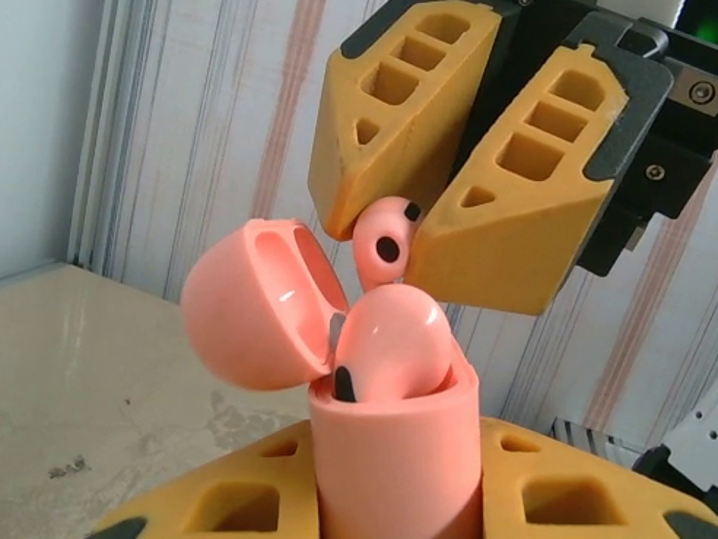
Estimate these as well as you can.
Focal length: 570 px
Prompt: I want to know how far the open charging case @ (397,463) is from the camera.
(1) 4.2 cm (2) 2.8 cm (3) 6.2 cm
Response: 3

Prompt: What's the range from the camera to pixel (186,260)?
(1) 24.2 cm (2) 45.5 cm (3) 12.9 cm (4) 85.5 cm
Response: 4

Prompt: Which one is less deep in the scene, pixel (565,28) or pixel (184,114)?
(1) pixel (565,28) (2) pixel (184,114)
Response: 1

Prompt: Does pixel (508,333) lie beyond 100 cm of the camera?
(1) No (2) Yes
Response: 1

